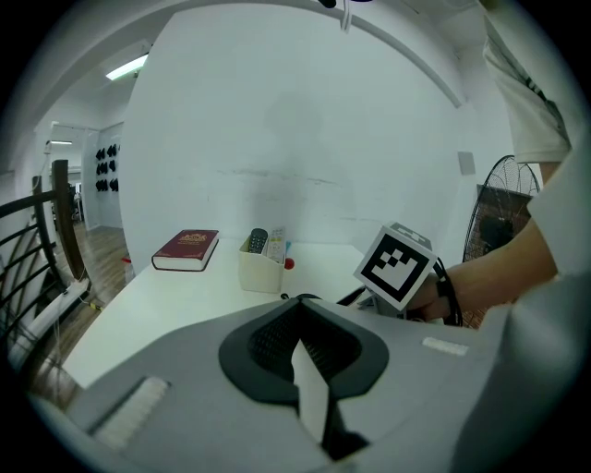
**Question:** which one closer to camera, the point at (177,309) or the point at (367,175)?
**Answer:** point at (177,309)

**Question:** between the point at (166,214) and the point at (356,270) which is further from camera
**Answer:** point at (166,214)

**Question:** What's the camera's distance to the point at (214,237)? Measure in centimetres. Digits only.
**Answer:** 45.6

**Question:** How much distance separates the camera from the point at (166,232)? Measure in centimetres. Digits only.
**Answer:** 49.3

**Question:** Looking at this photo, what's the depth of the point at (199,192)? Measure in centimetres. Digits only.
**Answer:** 47.9

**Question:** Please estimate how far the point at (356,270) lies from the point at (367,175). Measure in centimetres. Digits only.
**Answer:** 60.4

